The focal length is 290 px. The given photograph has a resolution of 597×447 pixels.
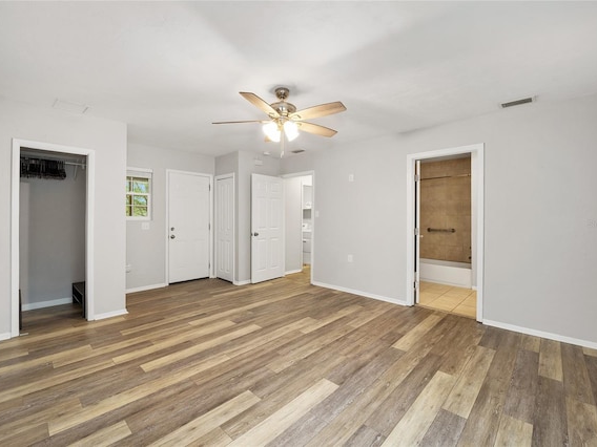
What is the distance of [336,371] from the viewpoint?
242cm

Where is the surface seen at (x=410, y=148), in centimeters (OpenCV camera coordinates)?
(156, -105, 414)

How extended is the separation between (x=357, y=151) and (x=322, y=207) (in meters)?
1.16

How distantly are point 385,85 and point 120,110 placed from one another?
2884 millimetres

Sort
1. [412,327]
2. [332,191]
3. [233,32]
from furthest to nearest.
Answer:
1. [332,191]
2. [412,327]
3. [233,32]

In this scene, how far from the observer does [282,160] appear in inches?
235

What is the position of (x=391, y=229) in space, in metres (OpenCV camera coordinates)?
(1.37, 0.09, 4.36)

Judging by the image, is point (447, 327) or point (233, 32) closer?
point (233, 32)

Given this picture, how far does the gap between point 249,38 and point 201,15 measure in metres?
0.34

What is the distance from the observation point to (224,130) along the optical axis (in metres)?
4.08

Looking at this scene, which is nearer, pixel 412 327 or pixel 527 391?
pixel 527 391

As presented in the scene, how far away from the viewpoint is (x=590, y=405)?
205 centimetres

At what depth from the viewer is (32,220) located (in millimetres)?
3960

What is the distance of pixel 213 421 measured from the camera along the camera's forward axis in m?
1.80

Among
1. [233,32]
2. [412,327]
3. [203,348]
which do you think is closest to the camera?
[233,32]

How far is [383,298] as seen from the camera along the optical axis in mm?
4448

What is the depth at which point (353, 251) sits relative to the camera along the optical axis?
15.9 feet

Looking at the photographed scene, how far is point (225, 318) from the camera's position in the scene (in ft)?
11.8

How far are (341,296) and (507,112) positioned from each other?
3203 millimetres

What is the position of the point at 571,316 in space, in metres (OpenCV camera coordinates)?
(2.76, 0.94, 3.06)

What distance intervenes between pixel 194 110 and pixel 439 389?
3558 mm

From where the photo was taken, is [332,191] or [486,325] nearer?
[486,325]

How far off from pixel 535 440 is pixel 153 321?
3557mm
